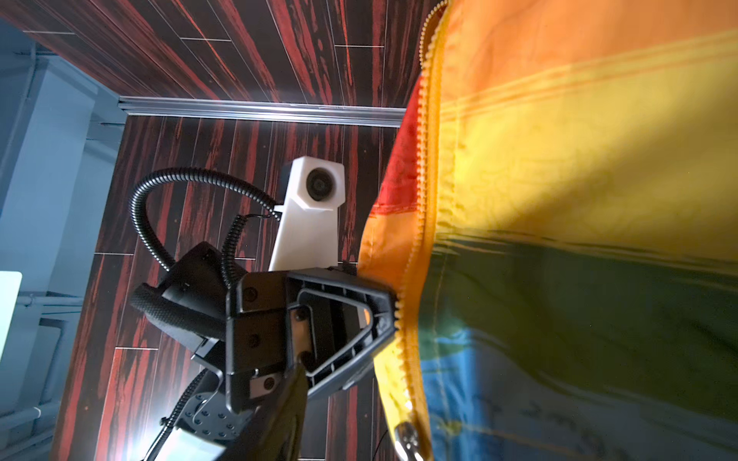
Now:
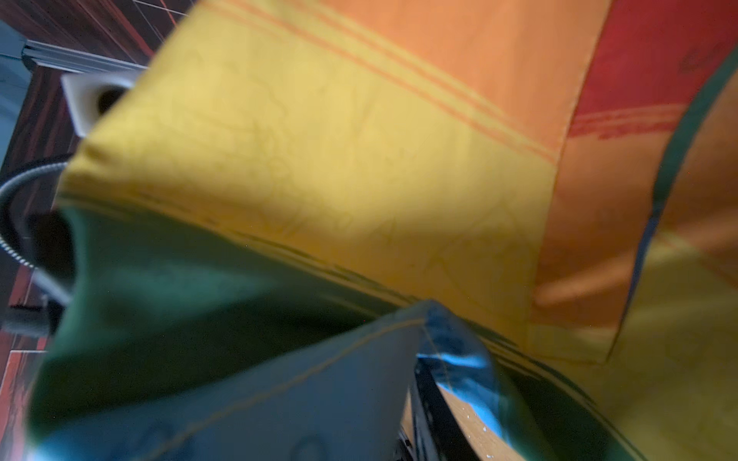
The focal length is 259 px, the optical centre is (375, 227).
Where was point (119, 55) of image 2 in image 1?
[181, 93]
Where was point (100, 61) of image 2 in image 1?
[169, 102]
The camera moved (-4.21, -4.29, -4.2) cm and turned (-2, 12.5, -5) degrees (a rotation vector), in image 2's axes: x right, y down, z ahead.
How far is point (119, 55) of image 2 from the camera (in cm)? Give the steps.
Match in image 1: (181, 93)
Lens distortion: small, but non-square pixels can throw off triangulation
Estimated depth ≈ 64.3 cm
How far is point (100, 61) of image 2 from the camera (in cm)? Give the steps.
Match in image 1: (169, 102)
Lens distortion: small, but non-square pixels can throw off triangulation
Estimated depth ≈ 66.0 cm
